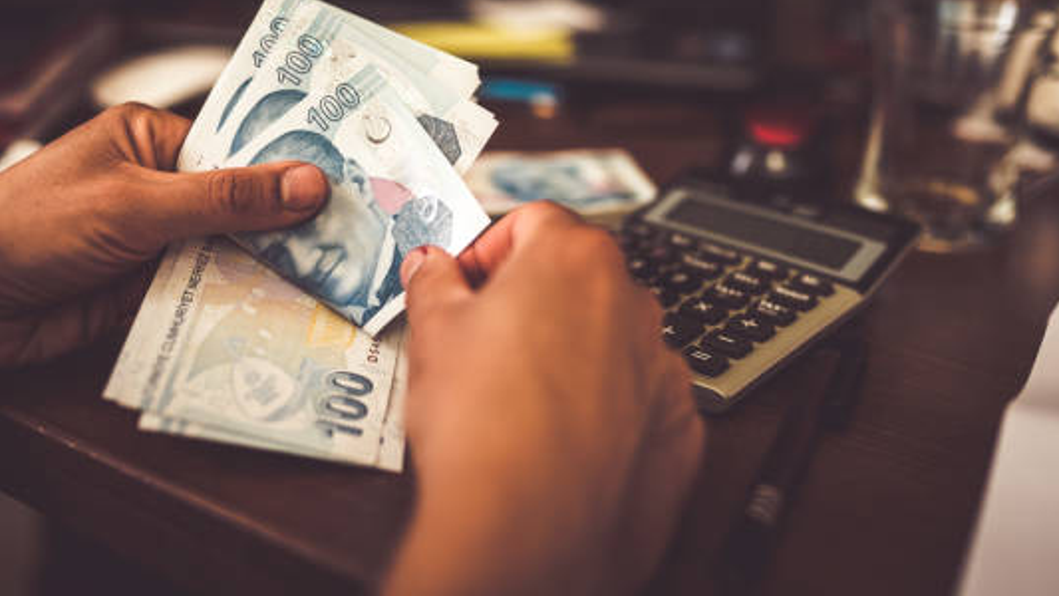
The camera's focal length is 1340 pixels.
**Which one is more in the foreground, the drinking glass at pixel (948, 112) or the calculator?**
calculator

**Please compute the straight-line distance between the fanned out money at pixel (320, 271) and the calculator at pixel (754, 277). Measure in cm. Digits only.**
18.8

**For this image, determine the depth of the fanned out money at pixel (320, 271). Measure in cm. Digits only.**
54.8

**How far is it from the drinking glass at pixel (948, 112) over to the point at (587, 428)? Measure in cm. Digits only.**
41.9

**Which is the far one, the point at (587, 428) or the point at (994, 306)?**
point at (994, 306)

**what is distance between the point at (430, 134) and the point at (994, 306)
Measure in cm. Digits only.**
27.1

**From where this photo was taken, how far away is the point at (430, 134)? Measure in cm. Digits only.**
55.5

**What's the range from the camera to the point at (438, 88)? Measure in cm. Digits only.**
55.4

